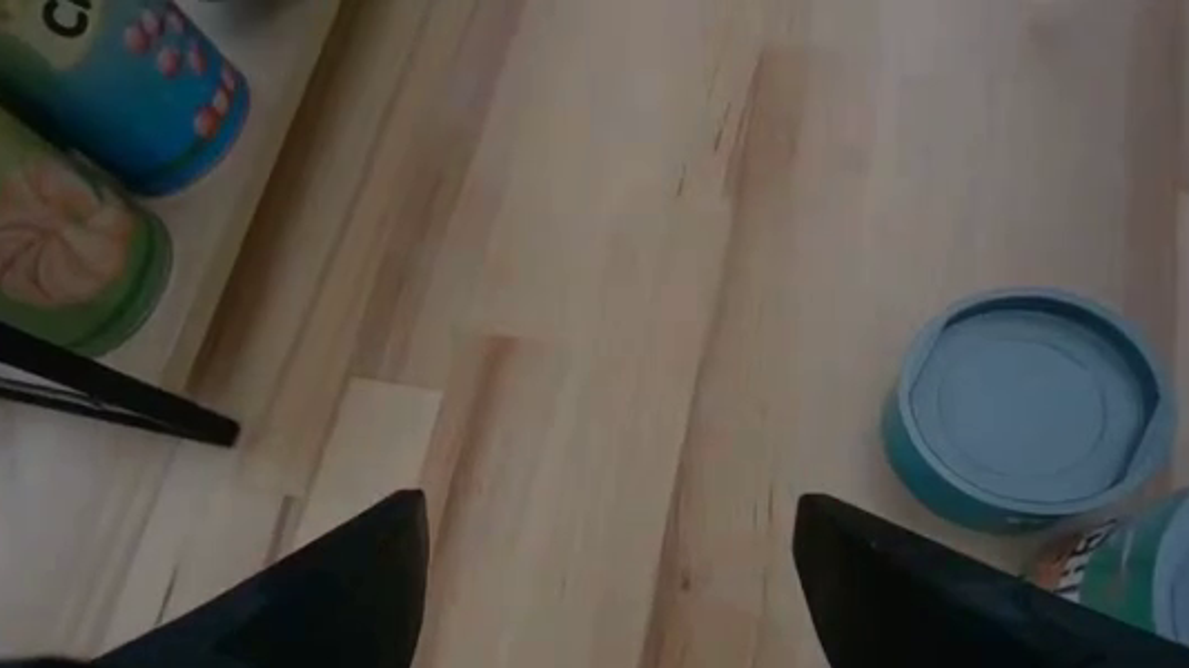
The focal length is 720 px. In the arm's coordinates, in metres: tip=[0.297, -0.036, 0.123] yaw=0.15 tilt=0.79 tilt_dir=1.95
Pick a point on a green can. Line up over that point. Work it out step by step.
Green can: pixel (1165, 568)
Spot straight below the gripper: (691, 633)
Offset right in the image ≈ 0.093 m
Offset up in the image ≈ -0.001 m
Image right, in the arm's axes = (cos(yaw), sin(yaw)) = (cos(0.15), sin(0.15)) = (0.989, 0.149)
Image up, in the arm's axes = (-sin(yaw), cos(yaw)) = (-0.149, 0.989)
Move = offset right × image right + offset up × image up = 0.093 × (0.989, 0.149) + (-0.001) × (-0.149, 0.989) = (0.092, 0.013) m
New position = tip + move = (0.297, -0.036) + (0.092, 0.013) = (0.389, -0.023) m
Distance to move = √(0.092² + 0.013²) = 0.093 m
Lined up before the move (within 0.02 m)? 0.093 ≥ 0.02, so no
